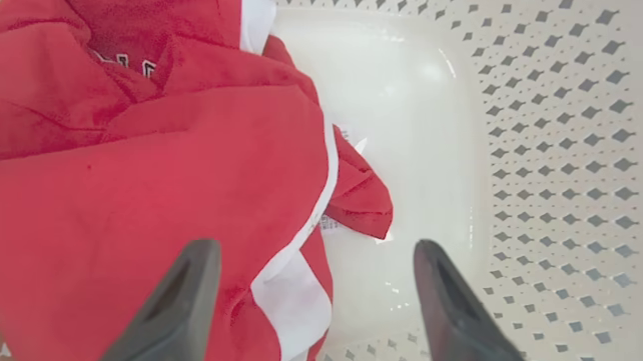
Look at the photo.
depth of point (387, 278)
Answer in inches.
It's 10.9 in away.
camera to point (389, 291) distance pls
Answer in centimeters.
Depth: 27.5 cm.
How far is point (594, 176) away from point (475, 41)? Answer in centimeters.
I get 9.7 cm.
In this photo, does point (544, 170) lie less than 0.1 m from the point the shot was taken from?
no
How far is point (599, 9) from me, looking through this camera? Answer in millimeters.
Its depth is about 206 mm.
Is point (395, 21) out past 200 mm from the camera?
yes
